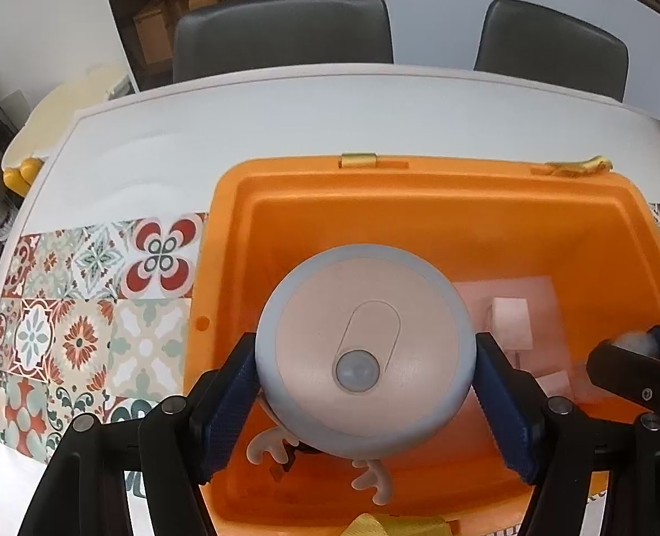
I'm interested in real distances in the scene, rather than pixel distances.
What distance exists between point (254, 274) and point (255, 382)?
9.5cm

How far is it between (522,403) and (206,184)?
382 millimetres

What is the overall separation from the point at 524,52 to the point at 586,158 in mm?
253

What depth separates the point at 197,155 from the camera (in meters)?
0.400

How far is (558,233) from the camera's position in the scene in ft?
0.726

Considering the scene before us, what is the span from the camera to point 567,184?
0.590 feet

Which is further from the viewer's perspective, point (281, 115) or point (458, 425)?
point (281, 115)

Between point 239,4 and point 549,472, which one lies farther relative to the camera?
point 239,4

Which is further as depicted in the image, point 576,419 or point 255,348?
point 255,348

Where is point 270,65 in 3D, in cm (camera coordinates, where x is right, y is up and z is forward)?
(-10.8, 33.5, 49.6)

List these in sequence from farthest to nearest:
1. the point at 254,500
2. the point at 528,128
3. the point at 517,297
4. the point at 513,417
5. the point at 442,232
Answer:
the point at 528,128 → the point at 517,297 → the point at 442,232 → the point at 254,500 → the point at 513,417

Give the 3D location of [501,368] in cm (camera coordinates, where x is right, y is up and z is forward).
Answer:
(4.8, -3.0, 8.6)

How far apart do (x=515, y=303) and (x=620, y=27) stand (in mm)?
1264

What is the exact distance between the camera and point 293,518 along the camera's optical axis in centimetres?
11.0

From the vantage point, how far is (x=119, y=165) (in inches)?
15.86

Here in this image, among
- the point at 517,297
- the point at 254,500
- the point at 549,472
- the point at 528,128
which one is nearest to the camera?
the point at 549,472

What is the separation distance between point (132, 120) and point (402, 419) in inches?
22.61

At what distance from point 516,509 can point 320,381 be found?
4.01 inches

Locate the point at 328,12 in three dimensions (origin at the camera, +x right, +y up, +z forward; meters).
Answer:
(-0.015, 0.409, 0.439)

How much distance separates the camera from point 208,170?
1.263ft

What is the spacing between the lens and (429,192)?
0.189 m

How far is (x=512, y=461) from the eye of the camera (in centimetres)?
6.7

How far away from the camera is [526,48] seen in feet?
1.506
